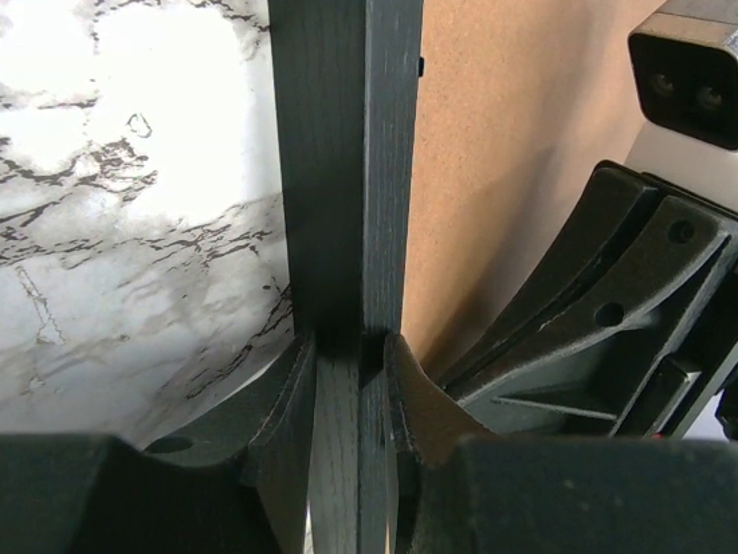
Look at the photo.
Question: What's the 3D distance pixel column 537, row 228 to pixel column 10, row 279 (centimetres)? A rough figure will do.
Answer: About 22cm

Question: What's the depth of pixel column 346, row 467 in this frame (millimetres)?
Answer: About 166mm

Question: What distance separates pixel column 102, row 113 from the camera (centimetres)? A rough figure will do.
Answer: About 9cm

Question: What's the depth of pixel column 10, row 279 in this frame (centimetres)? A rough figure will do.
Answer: About 8cm

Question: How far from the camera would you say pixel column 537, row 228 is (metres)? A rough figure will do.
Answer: About 0.26m

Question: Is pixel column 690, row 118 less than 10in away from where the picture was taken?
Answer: Yes

